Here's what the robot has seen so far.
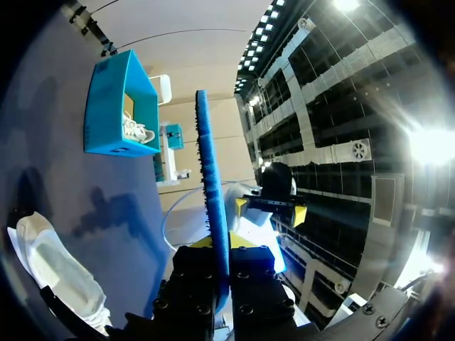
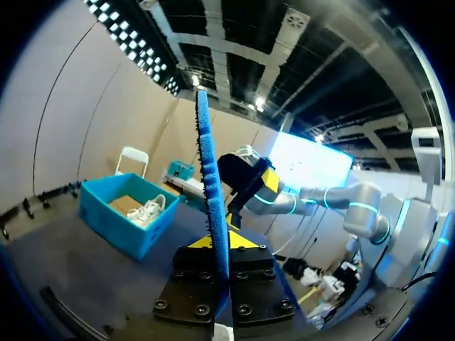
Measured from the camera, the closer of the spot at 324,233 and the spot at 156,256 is the spot at 156,256.
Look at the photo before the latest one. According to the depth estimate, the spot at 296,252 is 5.30 m from the camera.
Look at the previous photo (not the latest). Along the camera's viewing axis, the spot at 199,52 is 1.62 m out.
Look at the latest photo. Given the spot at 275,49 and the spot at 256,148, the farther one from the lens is the spot at 275,49.
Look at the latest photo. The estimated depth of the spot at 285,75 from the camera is 3.87 m.
